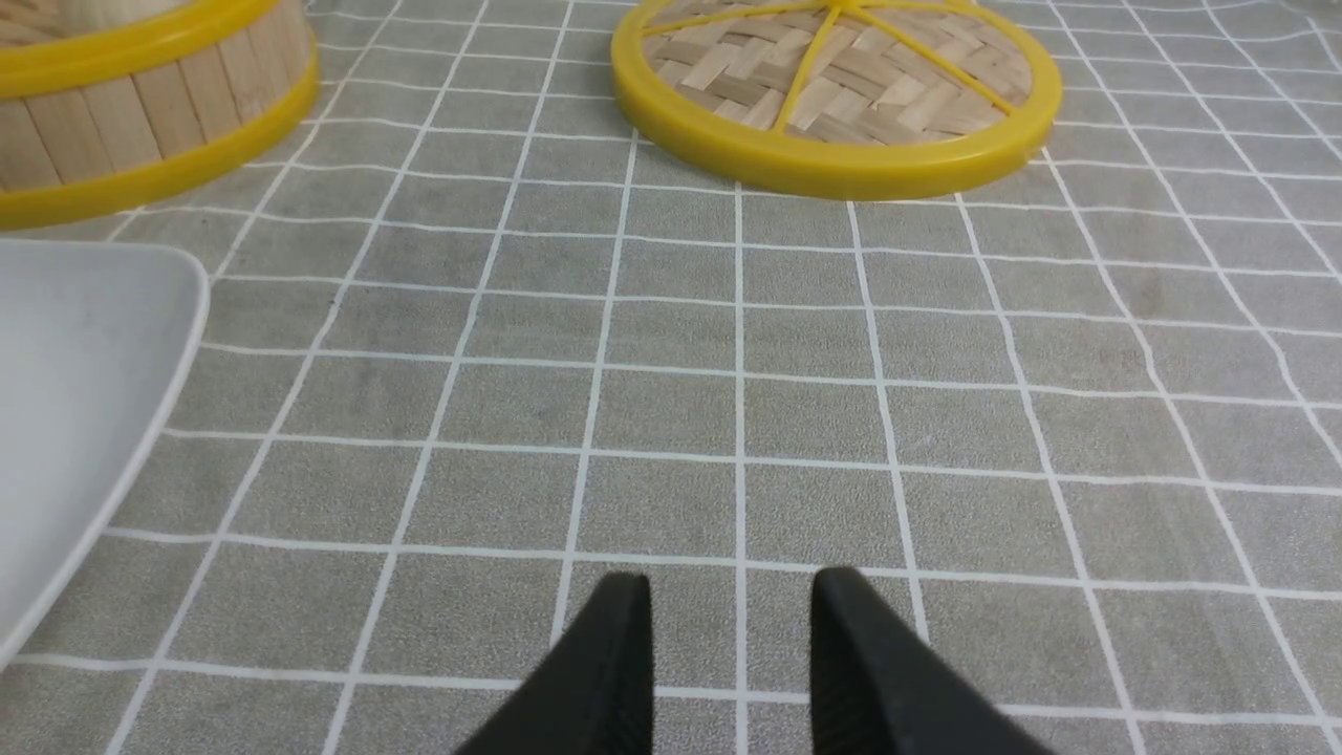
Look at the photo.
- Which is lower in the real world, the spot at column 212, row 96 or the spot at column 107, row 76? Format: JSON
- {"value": "spot at column 212, row 96"}
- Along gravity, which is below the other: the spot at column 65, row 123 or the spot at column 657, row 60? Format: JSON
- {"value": "spot at column 657, row 60"}
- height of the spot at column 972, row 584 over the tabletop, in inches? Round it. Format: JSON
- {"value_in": 0}
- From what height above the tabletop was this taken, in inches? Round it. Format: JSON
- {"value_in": 8}
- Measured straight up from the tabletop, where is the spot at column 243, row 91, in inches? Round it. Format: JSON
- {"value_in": 1}
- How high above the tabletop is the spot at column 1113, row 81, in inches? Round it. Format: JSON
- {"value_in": 0}
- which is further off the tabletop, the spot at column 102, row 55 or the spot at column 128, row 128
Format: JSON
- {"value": "spot at column 102, row 55"}
